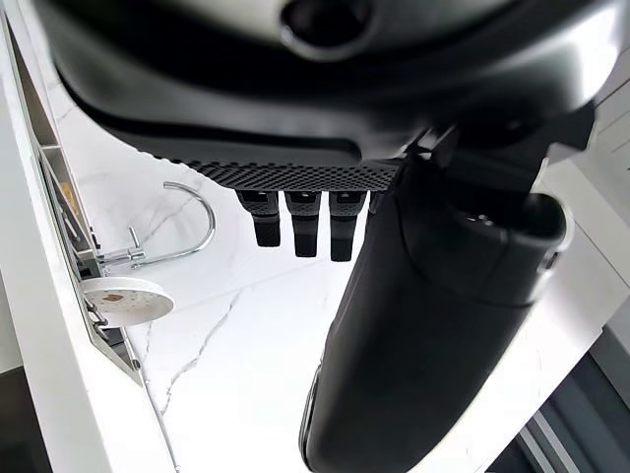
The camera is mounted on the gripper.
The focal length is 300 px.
> Less than 3.3 inches from the camera: is that where the point at (x=403, y=272) is? Yes or no?
yes
> Less than 8 inches from the camera: is that where the point at (x=315, y=456) is? Yes or no?
yes
> Less than 1.5 inches from the camera: is that where the point at (x=480, y=89) is? Yes or no?
no
> Less than 5.6 inches from the camera: is that where the point at (x=368, y=335) is? Yes or no?
yes
> Less than 1 inch from the camera: is that where the point at (x=261, y=161) is? Yes or no?
no
> Less than 20 inches from the camera: is that where the point at (x=193, y=434) is? Yes or no?
no
> So how far is the point at (x=368, y=335) from the point at (x=261, y=161)? No need to be exact. Write numbers in words.
two inches
> What's the as-the-crow-flies distance from the point at (x=315, y=456) to the point at (x=403, y=272)? No need to be exact. Write numbers in words.
three inches
